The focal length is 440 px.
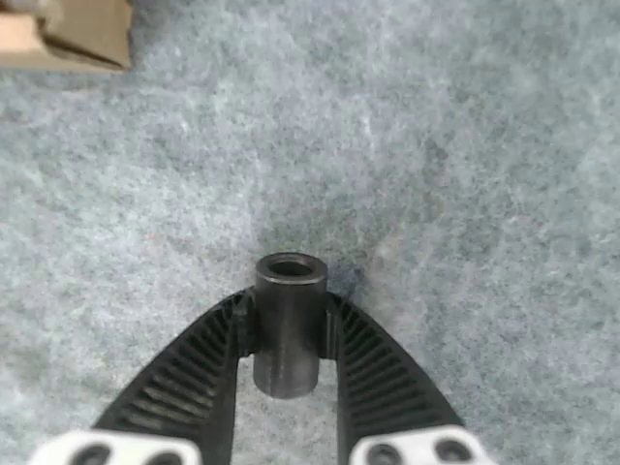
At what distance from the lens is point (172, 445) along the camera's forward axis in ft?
0.238

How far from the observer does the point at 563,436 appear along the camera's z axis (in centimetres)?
14.0

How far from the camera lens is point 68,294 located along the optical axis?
0.406 feet

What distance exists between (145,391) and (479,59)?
11.2cm

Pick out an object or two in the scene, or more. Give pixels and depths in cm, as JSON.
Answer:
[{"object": "black sleeve", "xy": [289, 325], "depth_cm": 10.9}]

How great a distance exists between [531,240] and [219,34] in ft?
0.335

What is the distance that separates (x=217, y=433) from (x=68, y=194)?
0.078m

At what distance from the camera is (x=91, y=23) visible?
87 mm

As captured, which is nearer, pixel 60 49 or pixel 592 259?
pixel 60 49

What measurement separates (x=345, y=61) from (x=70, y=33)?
63 mm

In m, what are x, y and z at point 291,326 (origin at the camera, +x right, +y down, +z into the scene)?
(-0.007, 0.024, 0.110)

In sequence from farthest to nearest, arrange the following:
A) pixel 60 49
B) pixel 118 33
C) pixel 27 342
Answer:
pixel 27 342 > pixel 118 33 > pixel 60 49

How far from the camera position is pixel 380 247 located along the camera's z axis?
124 mm

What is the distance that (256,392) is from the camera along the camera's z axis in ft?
0.433

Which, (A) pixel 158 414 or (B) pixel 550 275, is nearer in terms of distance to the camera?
(A) pixel 158 414

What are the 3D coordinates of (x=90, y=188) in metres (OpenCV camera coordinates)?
(-0.062, -0.012, 0.118)

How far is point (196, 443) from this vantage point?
0.250 ft

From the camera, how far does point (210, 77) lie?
0.373ft
